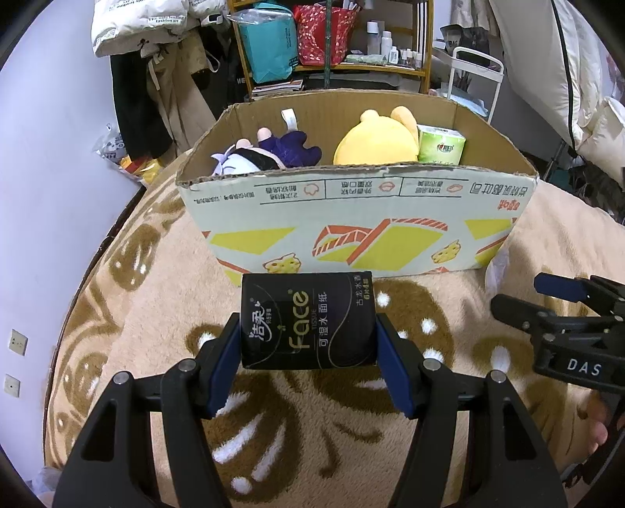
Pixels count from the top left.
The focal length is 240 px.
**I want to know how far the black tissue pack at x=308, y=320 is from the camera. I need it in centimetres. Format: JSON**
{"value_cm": 10.6}

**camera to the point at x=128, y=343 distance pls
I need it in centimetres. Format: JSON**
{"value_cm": 18.2}

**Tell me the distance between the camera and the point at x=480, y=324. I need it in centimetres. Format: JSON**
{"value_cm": 16.8}

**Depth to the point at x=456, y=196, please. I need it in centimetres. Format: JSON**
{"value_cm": 12.1}

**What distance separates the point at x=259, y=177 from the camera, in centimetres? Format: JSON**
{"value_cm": 11.1}

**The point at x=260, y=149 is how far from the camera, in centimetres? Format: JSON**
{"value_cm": 17.2}

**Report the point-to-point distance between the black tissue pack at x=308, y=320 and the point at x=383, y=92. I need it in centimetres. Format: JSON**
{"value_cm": 22.3}

